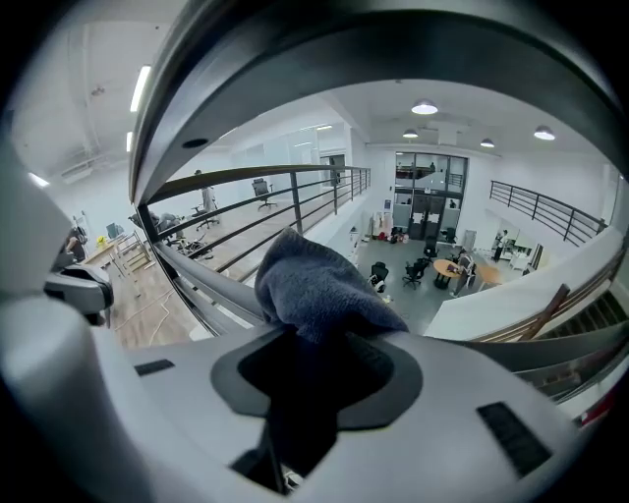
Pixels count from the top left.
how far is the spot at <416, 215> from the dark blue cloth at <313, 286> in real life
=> approx 8.83m
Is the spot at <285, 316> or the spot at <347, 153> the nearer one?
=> The spot at <285, 316> is in front.
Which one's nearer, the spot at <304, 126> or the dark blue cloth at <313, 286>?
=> The dark blue cloth at <313, 286> is nearer.
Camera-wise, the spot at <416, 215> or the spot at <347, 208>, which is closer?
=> That would be the spot at <347, 208>.
